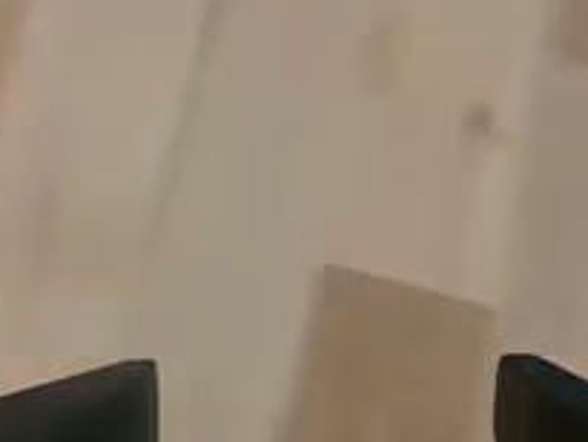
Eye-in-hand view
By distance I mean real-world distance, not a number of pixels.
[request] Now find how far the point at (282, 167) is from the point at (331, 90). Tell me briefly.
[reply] They're about 2.5 cm apart.
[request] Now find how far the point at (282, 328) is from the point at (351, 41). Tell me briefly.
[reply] They're about 7.9 cm apart.
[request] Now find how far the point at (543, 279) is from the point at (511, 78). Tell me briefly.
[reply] They're about 5.5 cm apart.
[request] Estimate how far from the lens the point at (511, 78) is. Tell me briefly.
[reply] I'd estimate 25.7 cm.
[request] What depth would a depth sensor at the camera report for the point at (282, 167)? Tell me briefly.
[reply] About 23.7 cm.
